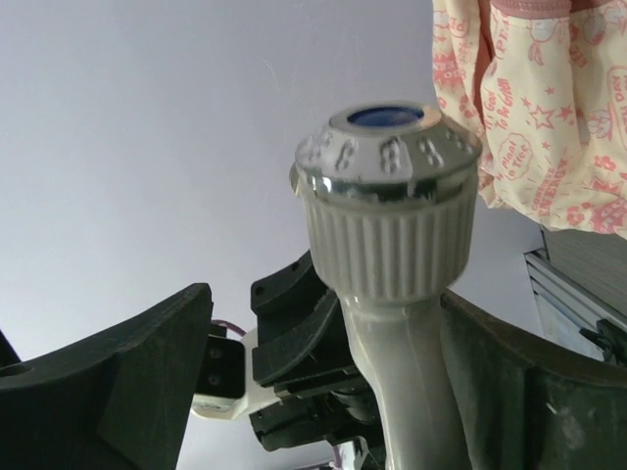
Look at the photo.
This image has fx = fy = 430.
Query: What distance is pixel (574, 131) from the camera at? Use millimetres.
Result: It's 371 mm away.
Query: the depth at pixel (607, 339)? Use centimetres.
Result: I'd estimate 49 cm.
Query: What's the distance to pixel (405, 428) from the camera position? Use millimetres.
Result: Around 101 mm.
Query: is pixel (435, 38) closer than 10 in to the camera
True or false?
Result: false
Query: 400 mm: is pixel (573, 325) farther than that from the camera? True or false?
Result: true
